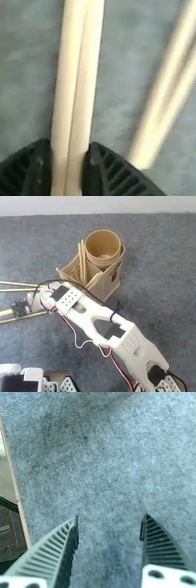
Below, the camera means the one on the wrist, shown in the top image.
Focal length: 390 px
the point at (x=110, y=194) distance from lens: 109 mm
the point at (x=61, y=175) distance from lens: 135 mm
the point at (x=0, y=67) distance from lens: 141 mm
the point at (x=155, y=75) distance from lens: 165 mm
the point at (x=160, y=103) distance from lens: 167 mm
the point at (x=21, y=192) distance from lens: 107 mm
